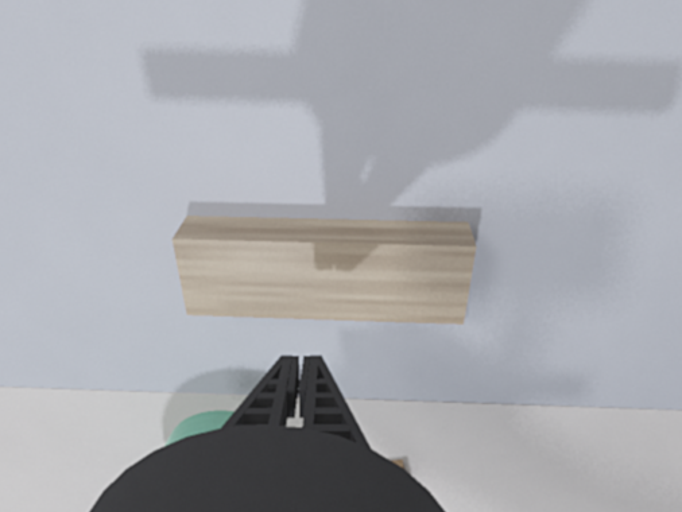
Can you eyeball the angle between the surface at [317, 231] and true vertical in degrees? 0 deg
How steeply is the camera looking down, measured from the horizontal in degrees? 58 deg
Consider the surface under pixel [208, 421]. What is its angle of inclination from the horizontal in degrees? 83 deg
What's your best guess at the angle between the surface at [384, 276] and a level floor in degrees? 0 deg
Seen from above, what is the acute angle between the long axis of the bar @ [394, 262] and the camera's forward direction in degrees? 86 deg
